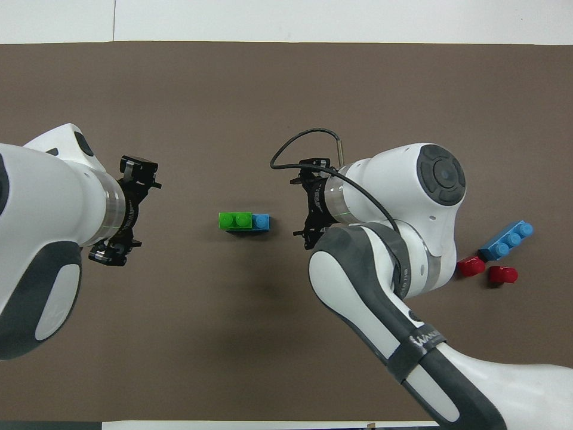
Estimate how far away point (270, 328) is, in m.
0.836
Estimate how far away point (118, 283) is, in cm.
84.1
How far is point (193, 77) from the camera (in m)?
0.892
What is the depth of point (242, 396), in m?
0.816
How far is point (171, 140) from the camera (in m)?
0.879
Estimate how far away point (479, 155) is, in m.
0.875
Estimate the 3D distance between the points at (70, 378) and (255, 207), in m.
0.502
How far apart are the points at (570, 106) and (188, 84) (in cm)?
83.1
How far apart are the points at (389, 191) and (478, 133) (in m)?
0.539
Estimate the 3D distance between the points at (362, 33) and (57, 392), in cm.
98.5
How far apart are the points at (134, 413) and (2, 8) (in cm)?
93.1
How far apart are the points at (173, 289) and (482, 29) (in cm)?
87.9
